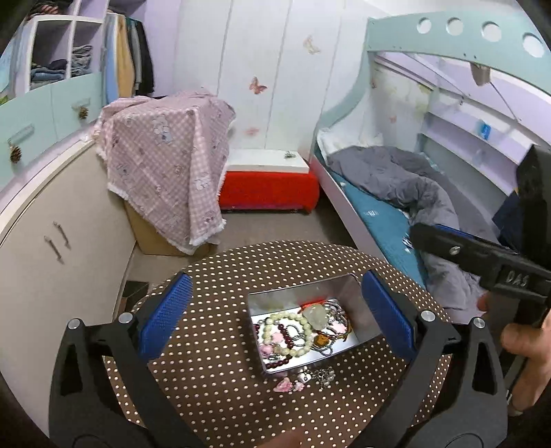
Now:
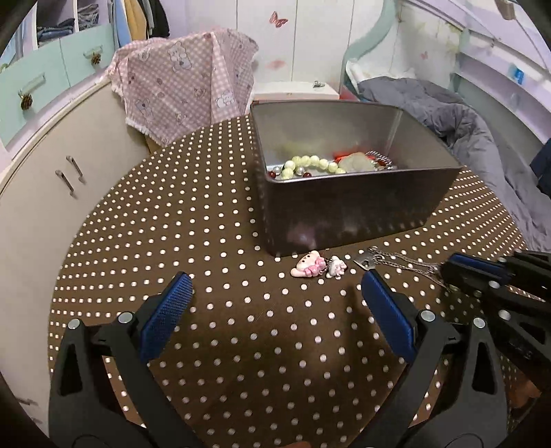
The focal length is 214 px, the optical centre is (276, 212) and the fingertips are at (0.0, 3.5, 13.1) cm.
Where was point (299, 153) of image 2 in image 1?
[275, 307]
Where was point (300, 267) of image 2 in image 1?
[278, 387]
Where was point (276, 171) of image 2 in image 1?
[260, 324]
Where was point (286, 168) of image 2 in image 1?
[267, 325]
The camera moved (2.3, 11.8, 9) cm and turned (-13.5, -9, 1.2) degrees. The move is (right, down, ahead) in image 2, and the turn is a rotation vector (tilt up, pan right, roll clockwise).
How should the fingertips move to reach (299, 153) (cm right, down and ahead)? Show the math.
Same point in image 1: (275, 307)
Lens distortion: too large to triangulate
Depth ≈ 19.2 cm
Right of the camera ≈ 2.1 cm
Down from the camera ≈ -5.5 cm
Offset = (right, down, depth) − fingertips = (2.1, -5.5, 19.2) − (0.0, 3.5, 13.1) = (2.1, -9.0, 6.1) cm
Would closing now pinch that exact spot? no
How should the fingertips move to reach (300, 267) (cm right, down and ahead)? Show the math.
Same point in image 1: (278, 387)
Lens distortion: too large to triangulate
Depth ≈ 13.1 cm
Right of the camera = (x − centre x) × depth ÷ focal length = (300 − 276) × 13.1 ÷ 214 = 1.5 cm
Down from the camera = (y − centre y) × depth ÷ focal length = (267 − 212) × 13.1 ÷ 214 = 3.4 cm
Offset = (right, down, depth) − fingertips = (1.5, 3.4, 13.1) − (0.0, 3.5, 13.1) = (1.5, -0.1, 0.0) cm
Would closing now pinch that exact spot? yes
